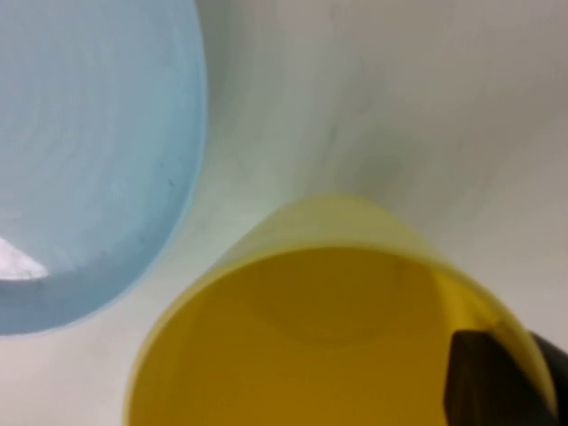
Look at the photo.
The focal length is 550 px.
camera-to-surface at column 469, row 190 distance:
20.6 centimeters
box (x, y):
no box in view
